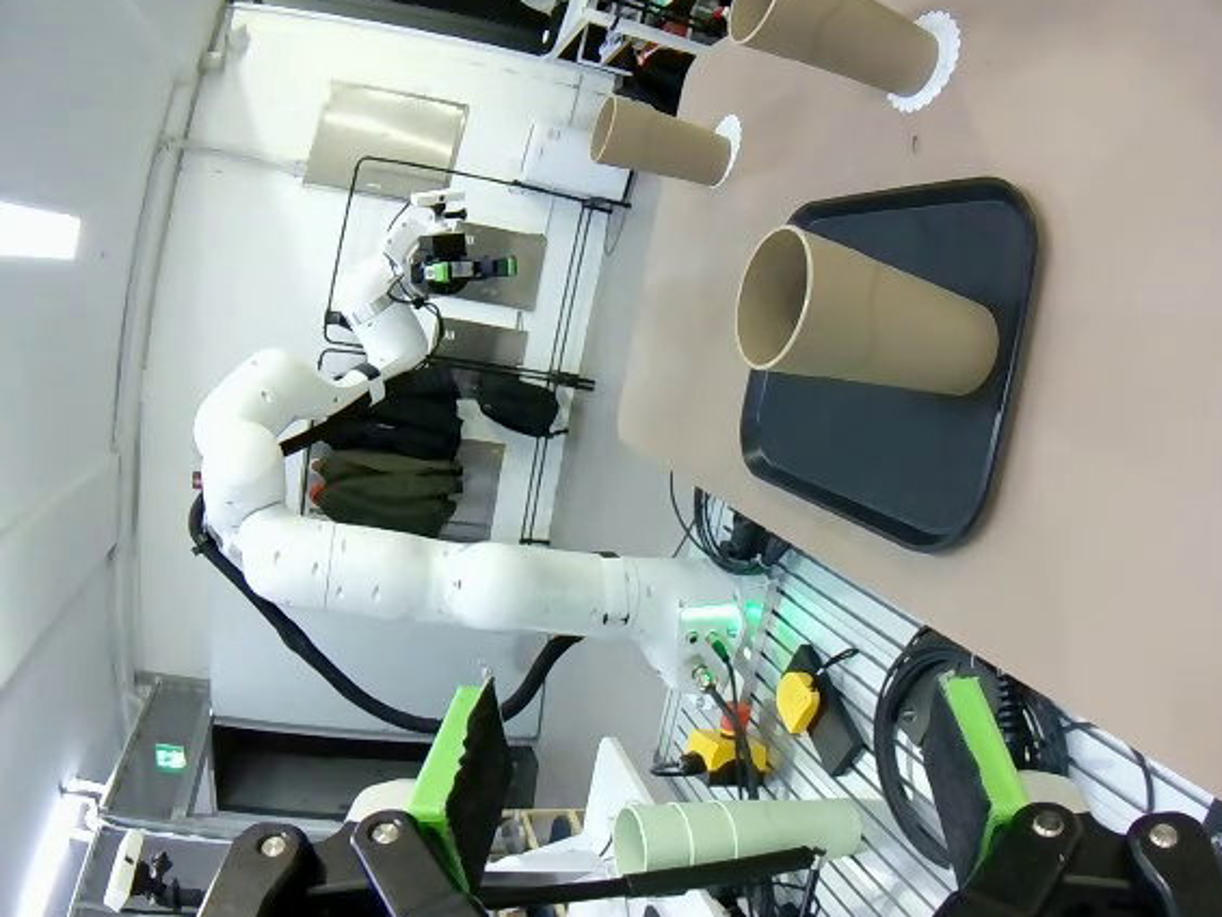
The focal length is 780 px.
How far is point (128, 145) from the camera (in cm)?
270.7
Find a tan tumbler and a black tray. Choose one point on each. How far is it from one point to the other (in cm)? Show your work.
Tan tumbler: at (825, 310), depth ≈ 41.4 cm
Black tray: at (896, 461), depth ≈ 57.2 cm
Difference in the image plane ≈ 11.3 cm
Depth difference = 57.2 − 41.4 = 15.8 cm
Total distance = √(difference in the image plane² + depth difference²) = √(11.3² + 15.8²) = 19.4 cm
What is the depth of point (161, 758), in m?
3.563
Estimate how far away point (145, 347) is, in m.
3.490
